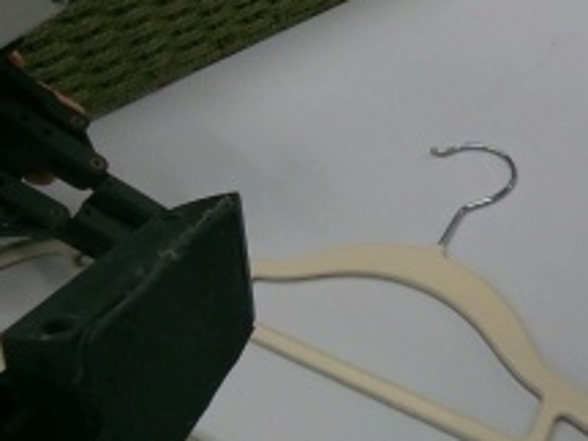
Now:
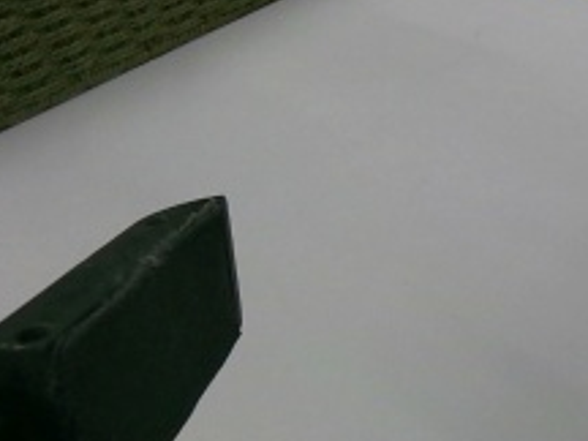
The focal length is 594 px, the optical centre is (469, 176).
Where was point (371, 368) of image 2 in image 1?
[442, 405]
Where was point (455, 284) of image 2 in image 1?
[531, 317]
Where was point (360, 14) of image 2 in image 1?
[432, 18]
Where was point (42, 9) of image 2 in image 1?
[123, 7]
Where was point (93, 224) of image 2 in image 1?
hidden
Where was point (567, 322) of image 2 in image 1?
out of view
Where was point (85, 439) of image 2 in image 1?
on the gripper
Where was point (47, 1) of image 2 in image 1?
out of view
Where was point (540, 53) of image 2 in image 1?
out of view
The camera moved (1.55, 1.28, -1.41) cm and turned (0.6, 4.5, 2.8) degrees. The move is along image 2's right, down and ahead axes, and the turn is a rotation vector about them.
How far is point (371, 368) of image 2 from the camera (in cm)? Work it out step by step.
Same point in image 1: (442, 405)
Lens distortion: small
With the camera's turn undone = (442, 405) rotated by (-0.6, -4.5, -2.8) degrees = (406, 416)
Shift in y = 416 − 368 = 48 px
Pixels from centre = 416 − 176 = 240 px
Depth = (focal length × move down − pixels from centre × move ahead) ÷ shift = (594 × 1.28 − 240 × (-1.41)) ÷ 48 = (760.32 − (-338.4)) ÷ 48 = 1098.72 ÷ 48 = 22.9 cm
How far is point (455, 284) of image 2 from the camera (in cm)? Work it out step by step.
Same point in image 1: (531, 317)
Lens distortion: small
With the camera's turn undone = (531, 317) rotated by (-0.6, -4.5, -2.8) degrees = (491, 321)
Shift in y = 321 − 284 = 37 px
Pixels from centre = 321 − 176 = 145 px
Depth = (focal length × move down − pixels from centre × move ahead) ÷ shift = (594 × 1.28 − 145 × (-1.41)) ÷ 37 = (760.32 − (-204.45)) ÷ 37 = 964.77 ÷ 37 = 26.1 cm
